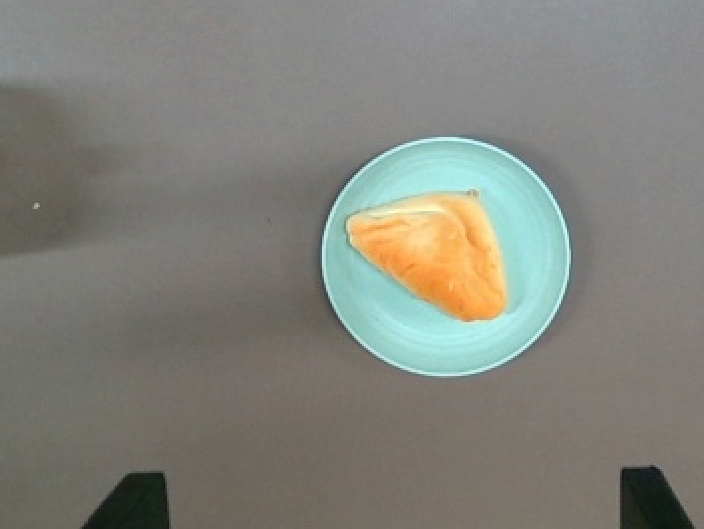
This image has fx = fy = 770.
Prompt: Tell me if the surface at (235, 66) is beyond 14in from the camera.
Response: Yep.

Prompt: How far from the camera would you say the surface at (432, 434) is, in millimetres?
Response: 683mm.

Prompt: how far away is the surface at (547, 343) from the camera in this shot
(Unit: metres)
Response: 0.647m.

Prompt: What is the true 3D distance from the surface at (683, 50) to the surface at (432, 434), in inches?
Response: 15.2in.

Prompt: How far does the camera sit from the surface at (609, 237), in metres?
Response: 0.616m.

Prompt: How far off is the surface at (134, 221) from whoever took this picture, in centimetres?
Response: 66.5cm.

